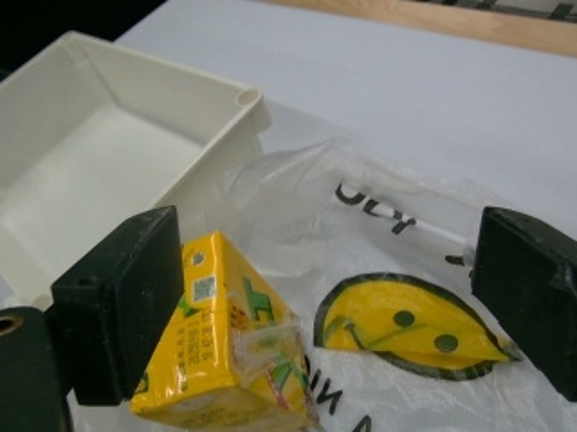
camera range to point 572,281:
2.6 inches
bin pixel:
231,99
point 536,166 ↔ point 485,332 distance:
4.8 inches
